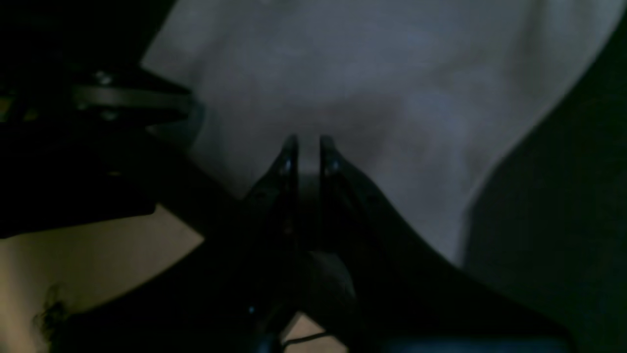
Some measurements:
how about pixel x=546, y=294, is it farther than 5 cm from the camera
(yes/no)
yes
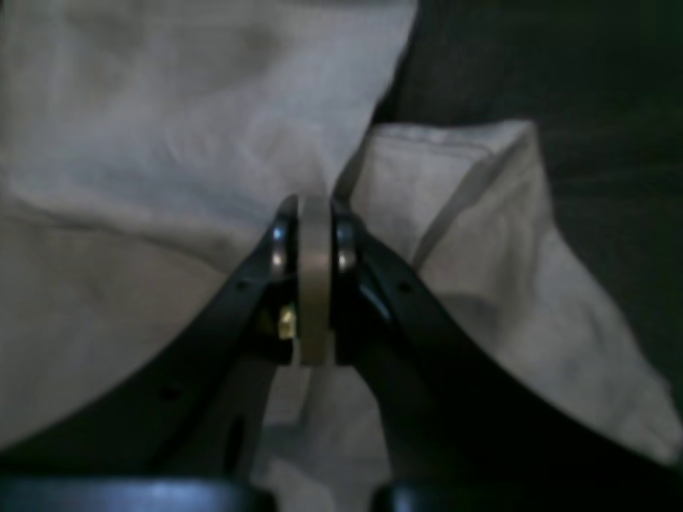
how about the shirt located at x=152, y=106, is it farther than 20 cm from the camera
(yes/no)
no
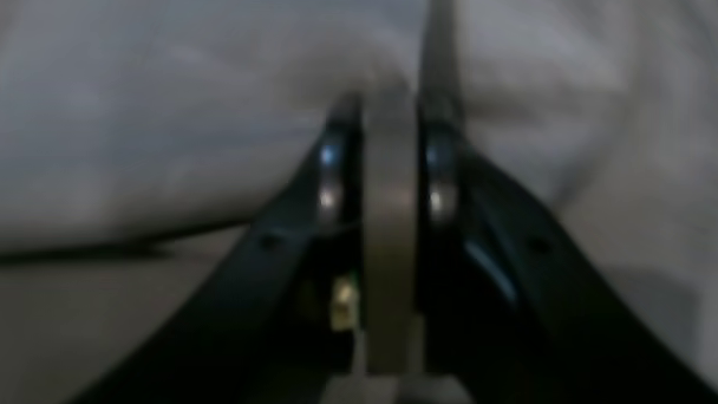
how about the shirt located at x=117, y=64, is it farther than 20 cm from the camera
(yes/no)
no
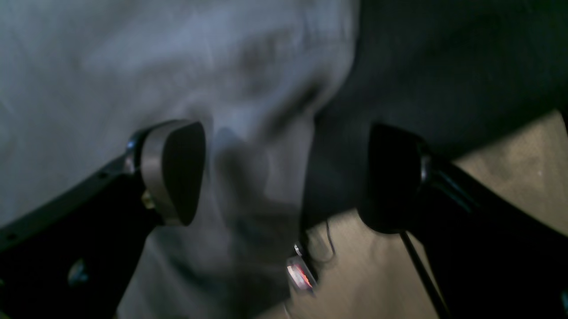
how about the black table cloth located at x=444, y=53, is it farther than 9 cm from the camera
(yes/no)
yes
